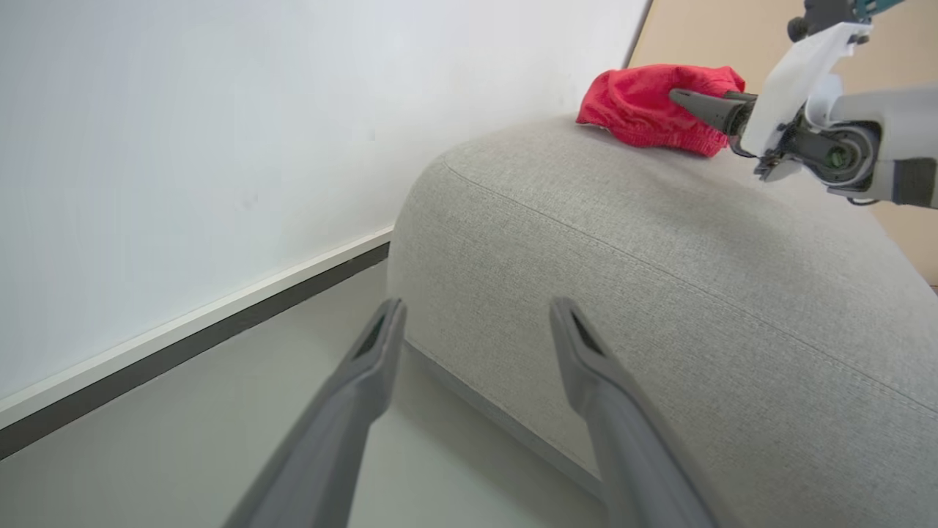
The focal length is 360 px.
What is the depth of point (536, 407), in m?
0.367
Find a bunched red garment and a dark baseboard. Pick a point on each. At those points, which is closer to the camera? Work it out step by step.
Bunched red garment: pixel (645, 106), depth ≈ 38.0 cm
Dark baseboard: pixel (187, 348), depth ≈ 47.9 cm
Compare the depths: 38.0 < 47.9
Closer: bunched red garment
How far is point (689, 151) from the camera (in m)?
0.427
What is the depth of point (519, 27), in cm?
73.5
